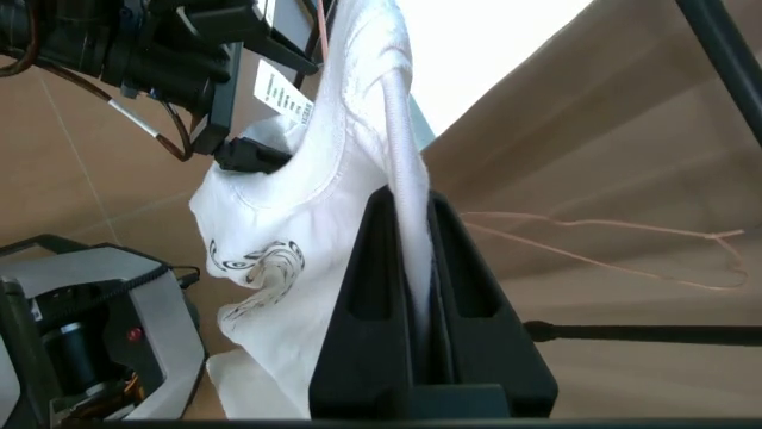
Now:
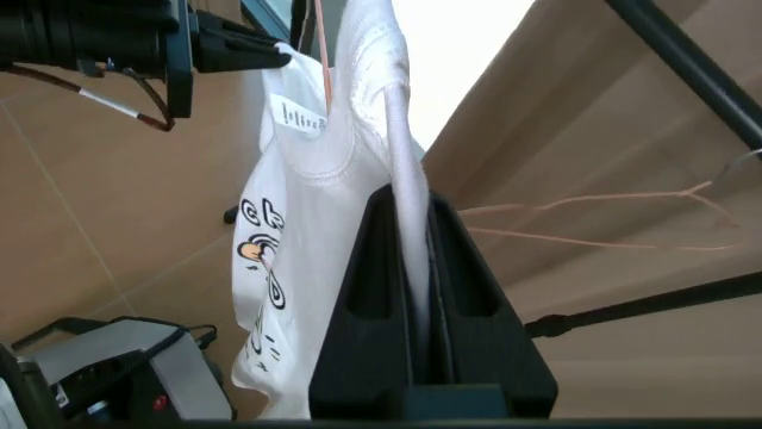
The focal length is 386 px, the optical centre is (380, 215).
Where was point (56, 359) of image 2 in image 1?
[34, 274]
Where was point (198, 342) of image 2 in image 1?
[179, 281]
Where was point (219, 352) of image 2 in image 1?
[199, 294]
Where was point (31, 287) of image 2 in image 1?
[14, 196]
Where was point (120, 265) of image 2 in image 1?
[110, 189]
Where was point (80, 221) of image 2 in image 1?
[73, 136]
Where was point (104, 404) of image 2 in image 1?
[77, 326]
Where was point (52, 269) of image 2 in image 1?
[39, 182]
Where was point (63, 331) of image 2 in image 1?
[44, 248]
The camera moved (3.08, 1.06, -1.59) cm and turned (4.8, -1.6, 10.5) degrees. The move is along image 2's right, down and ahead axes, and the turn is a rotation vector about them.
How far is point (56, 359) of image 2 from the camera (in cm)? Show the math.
Same point in image 1: (34, 274)
Lens distortion: too large to triangulate
Depth ≈ 80.3 cm
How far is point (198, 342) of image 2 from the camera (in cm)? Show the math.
Same point in image 1: (179, 281)
Lens distortion: small
With the camera's turn undone = (179, 281) rotated by (-4.8, 1.6, -10.5) degrees = (207, 349)
Parallax in x = 207 − 198 = 9 px, too small to triangulate
Depth ≈ 93.3 cm
